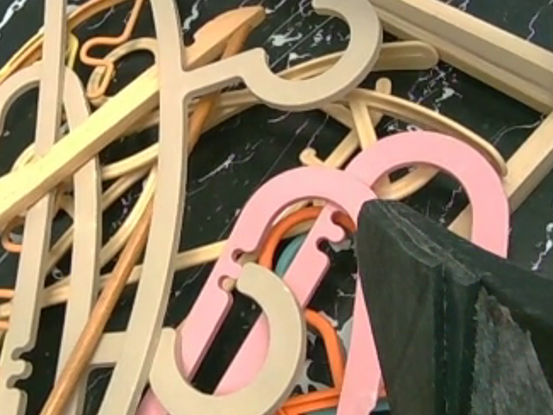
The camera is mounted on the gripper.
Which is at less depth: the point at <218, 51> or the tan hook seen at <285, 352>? tan hook seen at <285, 352>
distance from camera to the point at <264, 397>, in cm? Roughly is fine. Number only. 29
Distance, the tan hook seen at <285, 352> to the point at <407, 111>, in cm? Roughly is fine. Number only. 14
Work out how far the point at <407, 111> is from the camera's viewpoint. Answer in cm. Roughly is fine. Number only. 36
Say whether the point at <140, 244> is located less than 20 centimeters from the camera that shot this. No.
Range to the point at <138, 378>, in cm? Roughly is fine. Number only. 31
